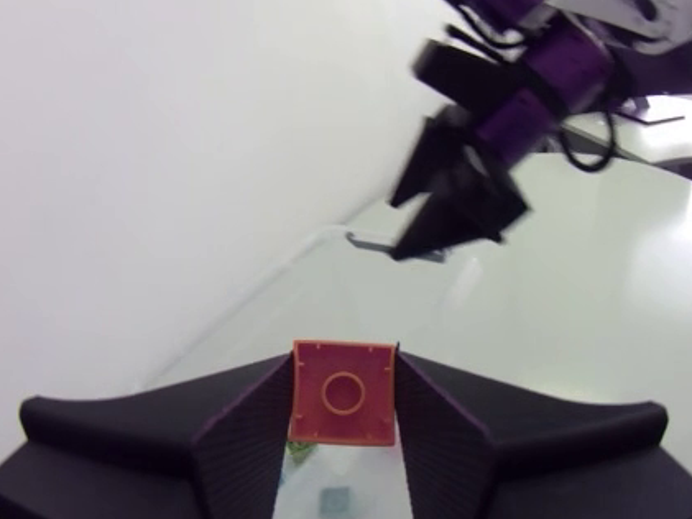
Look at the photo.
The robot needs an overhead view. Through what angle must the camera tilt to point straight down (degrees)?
59°

